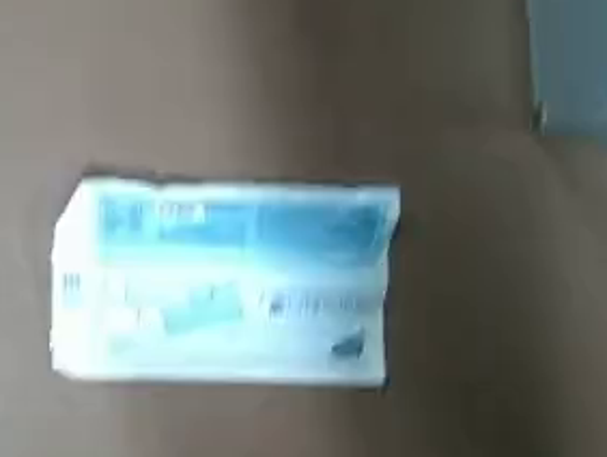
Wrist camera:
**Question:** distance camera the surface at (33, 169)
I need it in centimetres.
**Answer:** It's 56.2 cm away.

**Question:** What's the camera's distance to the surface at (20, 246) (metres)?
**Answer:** I'd estimate 0.570 m.

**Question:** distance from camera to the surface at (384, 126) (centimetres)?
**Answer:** The camera is 60.7 cm from the surface at (384, 126).

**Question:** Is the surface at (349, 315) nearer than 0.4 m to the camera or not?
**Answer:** nope

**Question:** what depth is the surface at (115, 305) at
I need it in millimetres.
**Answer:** About 580 mm from the camera.

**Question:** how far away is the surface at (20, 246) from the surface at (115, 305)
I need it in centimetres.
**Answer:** It comes to 7.9 cm.

